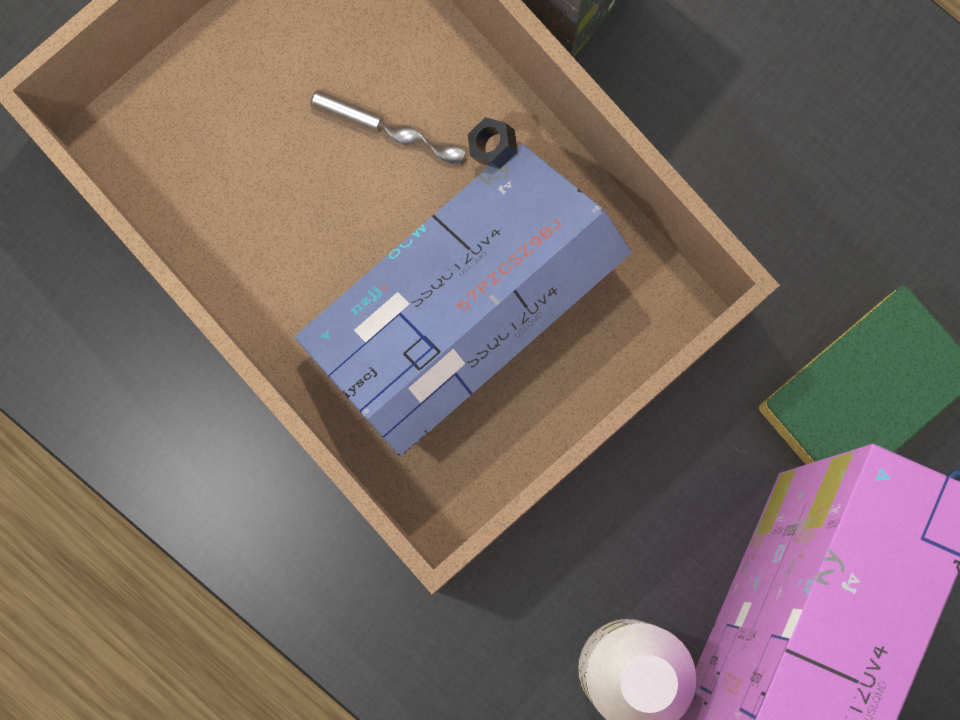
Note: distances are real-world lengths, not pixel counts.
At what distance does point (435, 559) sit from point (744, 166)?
31.0cm

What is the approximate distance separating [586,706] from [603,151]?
1.103ft

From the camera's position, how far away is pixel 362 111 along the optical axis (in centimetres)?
126.9

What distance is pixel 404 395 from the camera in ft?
3.85

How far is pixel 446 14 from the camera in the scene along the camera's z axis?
1287 mm

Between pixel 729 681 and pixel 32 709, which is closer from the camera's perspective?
pixel 729 681

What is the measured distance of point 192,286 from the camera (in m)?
1.27

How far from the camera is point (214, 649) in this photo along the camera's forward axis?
2066 mm

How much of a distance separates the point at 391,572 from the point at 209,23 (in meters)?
0.36

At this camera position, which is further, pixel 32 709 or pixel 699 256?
pixel 32 709

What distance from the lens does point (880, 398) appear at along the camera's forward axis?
4.020ft

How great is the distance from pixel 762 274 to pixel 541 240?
130 mm

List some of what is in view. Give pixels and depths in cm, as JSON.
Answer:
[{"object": "sponge", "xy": [870, 383], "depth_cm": 122.6}, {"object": "box", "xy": [463, 296], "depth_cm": 119.0}]

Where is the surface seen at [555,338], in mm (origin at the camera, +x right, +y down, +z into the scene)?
(47, -13, 1267)

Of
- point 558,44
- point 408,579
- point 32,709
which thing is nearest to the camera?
point 558,44

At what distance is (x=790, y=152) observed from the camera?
1281mm

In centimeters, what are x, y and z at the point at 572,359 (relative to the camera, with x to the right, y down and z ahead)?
(5.7, 0.0, 126.5)

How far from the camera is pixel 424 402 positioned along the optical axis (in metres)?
1.18
